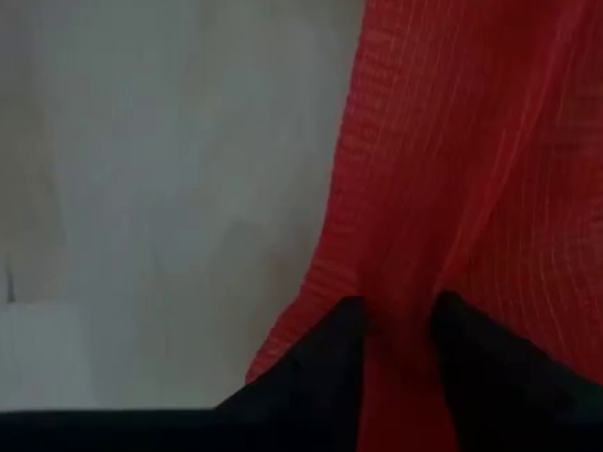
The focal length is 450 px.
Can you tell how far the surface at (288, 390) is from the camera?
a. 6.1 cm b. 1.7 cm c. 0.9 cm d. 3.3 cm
a.
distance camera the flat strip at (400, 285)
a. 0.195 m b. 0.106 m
b.
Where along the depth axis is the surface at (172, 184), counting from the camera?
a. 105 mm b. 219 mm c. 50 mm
a.
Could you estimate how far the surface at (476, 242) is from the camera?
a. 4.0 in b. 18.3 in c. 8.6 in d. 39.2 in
a.
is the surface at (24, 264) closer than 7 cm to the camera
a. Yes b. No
b.
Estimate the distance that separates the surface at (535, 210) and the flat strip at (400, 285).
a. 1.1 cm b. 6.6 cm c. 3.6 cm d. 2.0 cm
c.
